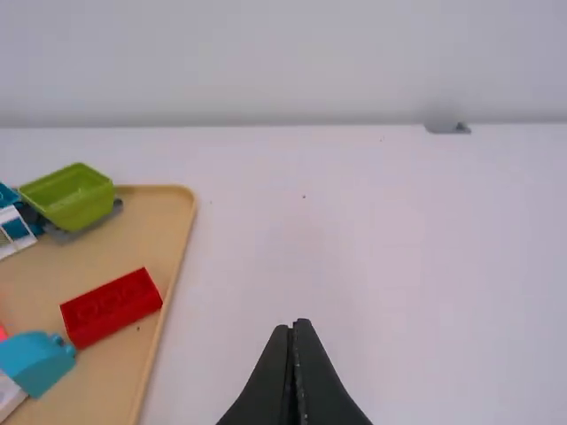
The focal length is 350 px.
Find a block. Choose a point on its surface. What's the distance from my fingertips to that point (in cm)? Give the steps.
Where the fingertips would meet: pixel (292, 341), depth ≈ 9.5 cm
Block: pixel (119, 303), depth ≈ 25.8 cm
Ahead = object depth − fingertip depth = 25.8 − 9.5 = 16.3 cm
Right of the fingertips ≈ -13.0 cm
Down from the fingertips ≈ 3.1 cm
Distance = √(ahead² + right² + down²) = √(16.3² + (-13.0)² + 3.1²) = 21.1 cm
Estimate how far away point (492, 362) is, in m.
0.249
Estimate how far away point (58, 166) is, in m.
0.445
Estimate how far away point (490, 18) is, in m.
0.469
